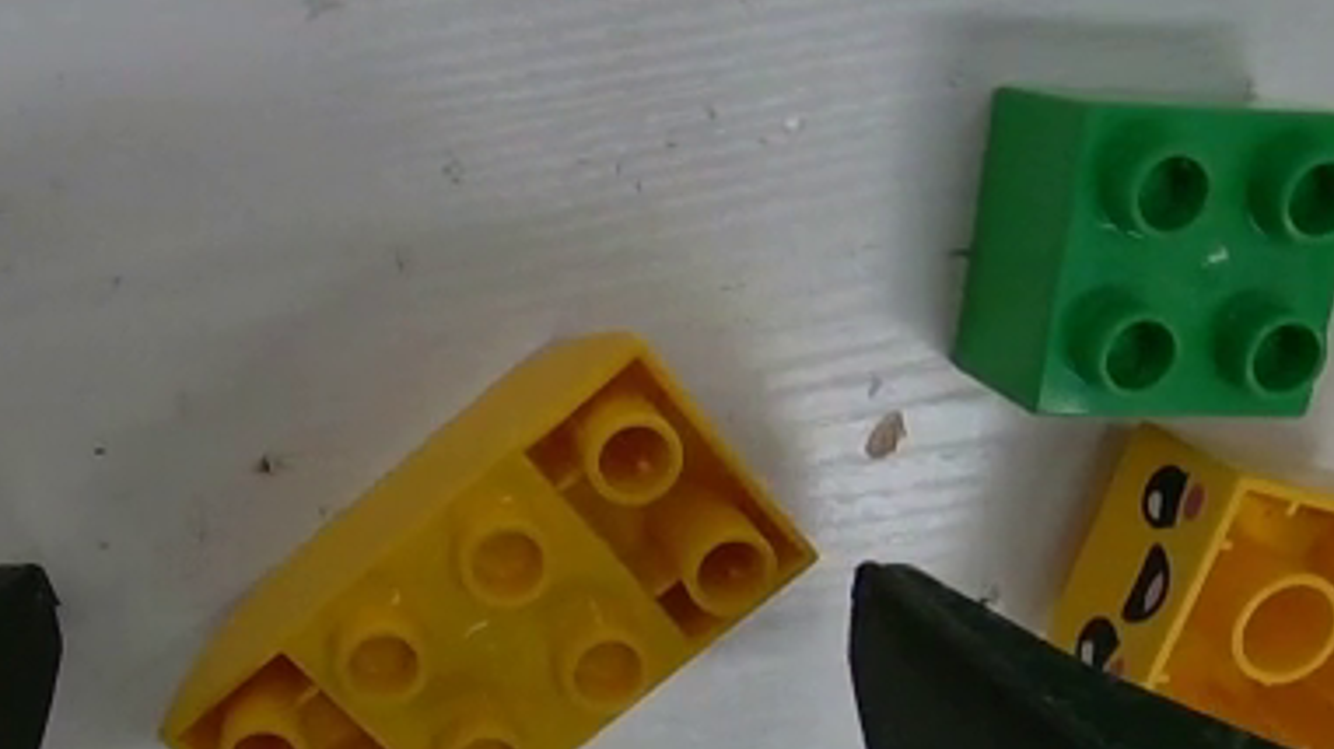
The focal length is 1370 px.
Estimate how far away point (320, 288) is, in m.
0.144
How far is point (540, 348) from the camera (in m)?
0.149
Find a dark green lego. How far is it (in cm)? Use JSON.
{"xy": [1160, 246], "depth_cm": 13.4}
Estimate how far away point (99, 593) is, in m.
0.152
